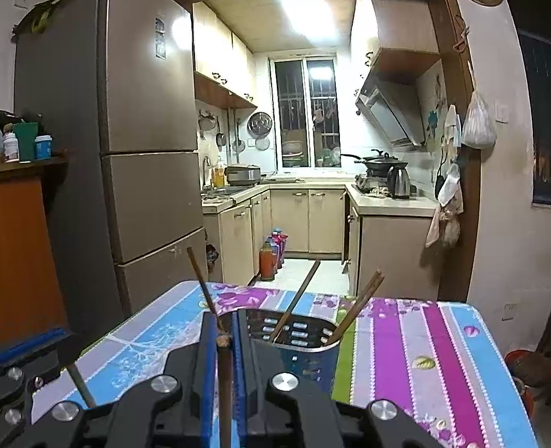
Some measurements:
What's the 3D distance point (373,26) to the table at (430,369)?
Around 6.0 ft.

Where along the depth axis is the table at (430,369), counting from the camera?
Around 1.5 ft.

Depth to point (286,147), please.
Around 12.0 ft.

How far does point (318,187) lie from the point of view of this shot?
Around 10.3 ft.

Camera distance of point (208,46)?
Around 6.8 ft.

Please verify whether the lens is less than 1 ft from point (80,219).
No.

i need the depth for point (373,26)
Around 5.1 ft.

